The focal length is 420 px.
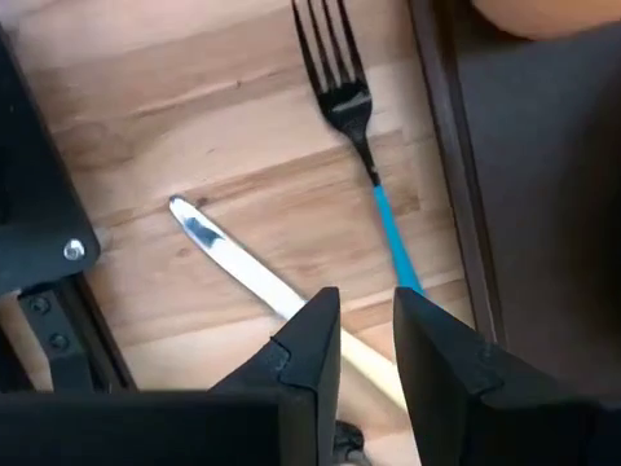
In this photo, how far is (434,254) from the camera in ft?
0.73

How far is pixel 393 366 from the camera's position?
236 millimetres

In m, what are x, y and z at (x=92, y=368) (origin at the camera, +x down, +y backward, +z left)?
(0.069, -0.217, 0.110)

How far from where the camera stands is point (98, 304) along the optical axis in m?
0.23

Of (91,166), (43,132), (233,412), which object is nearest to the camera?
(233,412)

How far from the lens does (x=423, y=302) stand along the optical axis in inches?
3.68

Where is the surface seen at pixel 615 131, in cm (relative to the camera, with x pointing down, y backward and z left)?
(-5.2, -20.5, -15.6)

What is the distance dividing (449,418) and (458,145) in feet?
0.48

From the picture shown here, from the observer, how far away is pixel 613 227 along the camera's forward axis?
0.717 feet

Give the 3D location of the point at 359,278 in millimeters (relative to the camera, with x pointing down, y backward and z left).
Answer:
(25, -227, -27)

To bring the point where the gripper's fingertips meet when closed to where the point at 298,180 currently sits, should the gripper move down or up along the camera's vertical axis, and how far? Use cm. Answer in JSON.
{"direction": "up", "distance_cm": 4.7}

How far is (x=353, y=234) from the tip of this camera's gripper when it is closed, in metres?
0.11

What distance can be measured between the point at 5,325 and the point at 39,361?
1.04 inches

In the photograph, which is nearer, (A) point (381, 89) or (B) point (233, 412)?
(B) point (233, 412)

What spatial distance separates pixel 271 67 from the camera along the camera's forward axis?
20.0cm

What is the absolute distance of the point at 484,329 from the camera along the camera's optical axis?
21.5 cm

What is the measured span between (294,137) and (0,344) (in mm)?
190

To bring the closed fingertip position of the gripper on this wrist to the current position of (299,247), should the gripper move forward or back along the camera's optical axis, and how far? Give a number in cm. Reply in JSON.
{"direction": "forward", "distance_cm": 11.3}

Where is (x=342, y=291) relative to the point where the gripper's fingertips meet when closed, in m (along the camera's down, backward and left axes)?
(0.012, -0.120, -0.001)

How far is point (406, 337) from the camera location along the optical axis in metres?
0.09

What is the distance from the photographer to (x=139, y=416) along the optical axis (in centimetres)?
3.5

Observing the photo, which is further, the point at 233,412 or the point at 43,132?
the point at 43,132

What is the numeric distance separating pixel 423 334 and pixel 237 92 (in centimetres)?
16.1

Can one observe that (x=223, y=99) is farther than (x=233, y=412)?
Yes

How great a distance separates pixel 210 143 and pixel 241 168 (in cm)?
1.9

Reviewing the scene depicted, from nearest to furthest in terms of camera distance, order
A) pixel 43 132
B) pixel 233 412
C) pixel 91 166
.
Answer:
pixel 233 412 → pixel 43 132 → pixel 91 166
